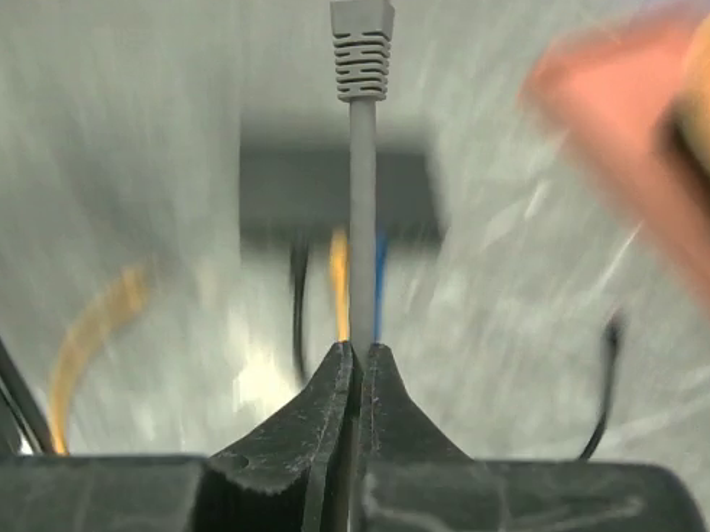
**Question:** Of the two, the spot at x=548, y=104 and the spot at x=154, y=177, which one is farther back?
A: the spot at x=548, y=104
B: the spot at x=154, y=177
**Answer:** A

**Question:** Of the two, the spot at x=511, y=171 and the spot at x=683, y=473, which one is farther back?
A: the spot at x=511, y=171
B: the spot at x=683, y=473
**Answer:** A

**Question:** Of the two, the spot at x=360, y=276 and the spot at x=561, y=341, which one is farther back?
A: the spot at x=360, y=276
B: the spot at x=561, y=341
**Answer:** B

